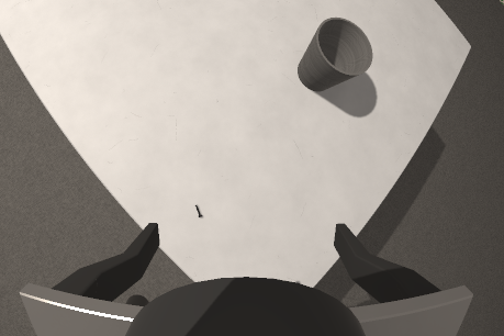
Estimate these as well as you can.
How far forward, along the gripper's axis, is the cup near (338,50) from the tips of the jaws?
Answer: 34 cm.
From the hand camera, give the cup near (338,50)'s vertical offset from the gripper centerline.
Answer: Up 12 cm.
The cup near (338,50), left or right of the fingertips, and how much?
Answer: Right 14 cm.
